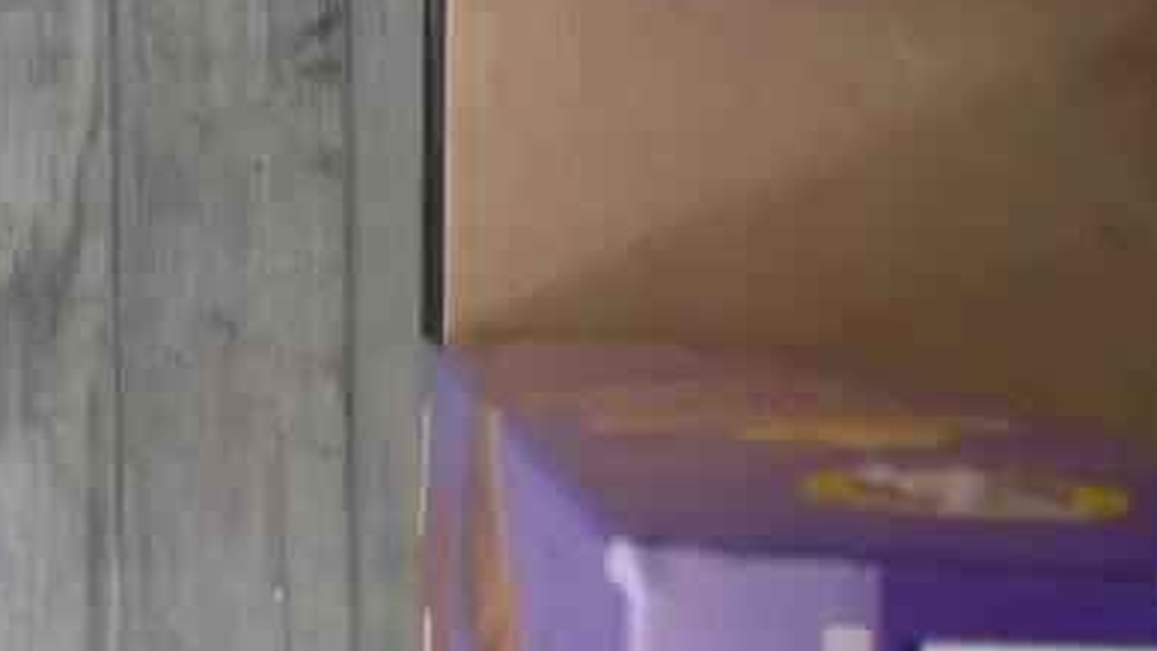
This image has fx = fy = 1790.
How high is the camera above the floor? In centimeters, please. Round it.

36cm.

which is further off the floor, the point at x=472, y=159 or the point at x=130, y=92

The point at x=472, y=159.

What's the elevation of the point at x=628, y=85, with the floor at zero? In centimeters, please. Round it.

7cm.

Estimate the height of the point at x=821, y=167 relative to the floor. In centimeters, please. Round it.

7cm.

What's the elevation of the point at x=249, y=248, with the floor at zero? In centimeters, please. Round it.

0cm.

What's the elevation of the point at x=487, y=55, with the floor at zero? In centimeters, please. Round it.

7cm.

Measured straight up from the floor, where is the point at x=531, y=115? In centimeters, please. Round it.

7cm.

